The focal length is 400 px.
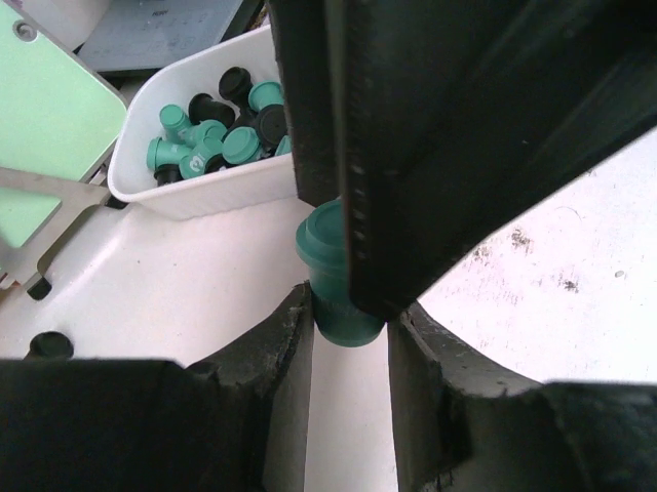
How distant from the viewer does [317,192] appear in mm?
158

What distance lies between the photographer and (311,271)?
0.12 metres

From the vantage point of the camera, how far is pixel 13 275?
1.349 ft

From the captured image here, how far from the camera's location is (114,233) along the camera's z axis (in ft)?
1.43

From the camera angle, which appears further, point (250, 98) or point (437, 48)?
point (250, 98)

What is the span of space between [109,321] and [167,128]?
19.9 centimetres

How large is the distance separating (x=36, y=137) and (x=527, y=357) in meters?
0.47

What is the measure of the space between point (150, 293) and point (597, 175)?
37.3 centimetres

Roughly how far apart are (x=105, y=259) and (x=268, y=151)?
0.725 feet

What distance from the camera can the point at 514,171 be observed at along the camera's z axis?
66mm

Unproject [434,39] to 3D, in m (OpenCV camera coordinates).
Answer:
(0.016, -0.032, 0.062)

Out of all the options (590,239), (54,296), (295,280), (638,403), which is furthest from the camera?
(54,296)

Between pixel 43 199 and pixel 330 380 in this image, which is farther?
pixel 43 199

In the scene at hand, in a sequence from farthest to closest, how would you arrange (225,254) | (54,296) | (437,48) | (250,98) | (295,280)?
(54,296)
(250,98)
(225,254)
(295,280)
(437,48)

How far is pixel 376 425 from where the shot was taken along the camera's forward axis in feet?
0.82

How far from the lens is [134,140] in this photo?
40.7 centimetres

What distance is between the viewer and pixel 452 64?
63 mm

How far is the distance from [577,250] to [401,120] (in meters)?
0.22

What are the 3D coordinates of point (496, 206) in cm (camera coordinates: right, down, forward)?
(3.0, -0.7, 7.2)

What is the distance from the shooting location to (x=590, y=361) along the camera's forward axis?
0.713 feet

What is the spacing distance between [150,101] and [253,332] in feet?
1.31

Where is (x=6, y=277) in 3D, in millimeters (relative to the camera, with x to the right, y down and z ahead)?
(-333, 31, 411)

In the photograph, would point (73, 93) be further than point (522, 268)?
Yes
